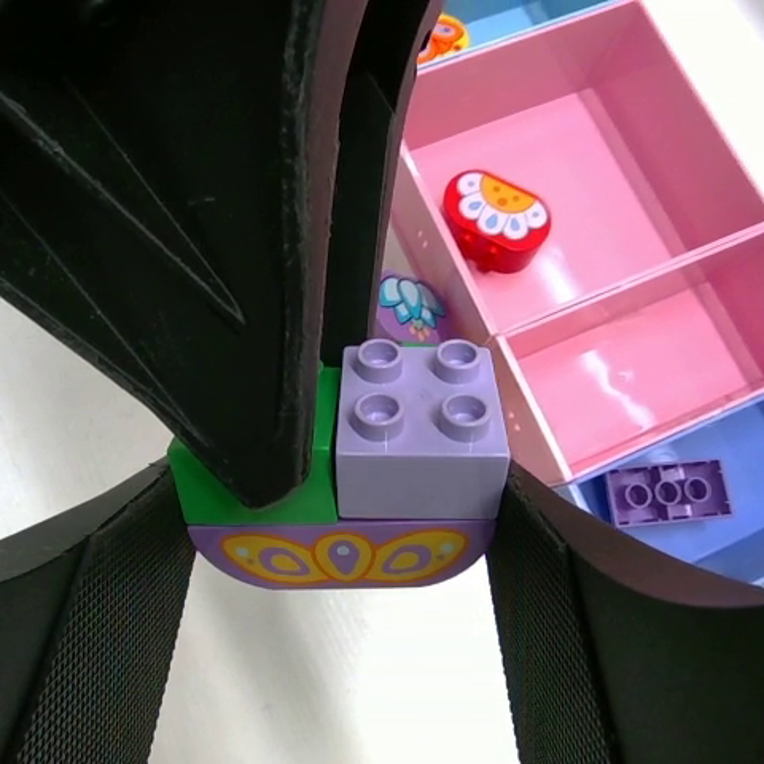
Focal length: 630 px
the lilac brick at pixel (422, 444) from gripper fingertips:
1.6 inches
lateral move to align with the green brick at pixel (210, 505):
Left 1.0 inches
